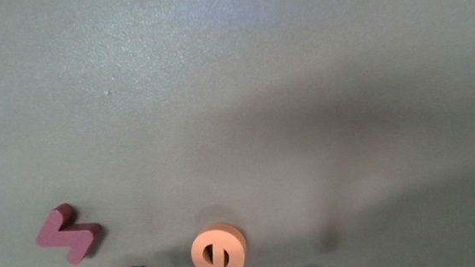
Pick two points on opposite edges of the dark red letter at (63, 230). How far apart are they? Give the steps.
Physical span ~ 2.6 cm
Edge pixels: (46, 220), (91, 247)
Span in the image = sqrt((91 - 46)**2 + (247 - 220)**2) = 52 px
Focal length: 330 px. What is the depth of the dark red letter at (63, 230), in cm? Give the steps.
Distance from the camera = focal length * physical span / span in the image = 330 * 2.6 / 52 = 16.5 cm
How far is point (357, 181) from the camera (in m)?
0.150
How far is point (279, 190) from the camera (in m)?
0.153
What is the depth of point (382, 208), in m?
0.152
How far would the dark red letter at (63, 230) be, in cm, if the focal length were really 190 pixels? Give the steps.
Distance from the camera = focal length * physical span / span in the image = 190 * 2.6 / 52 = 9.5 cm
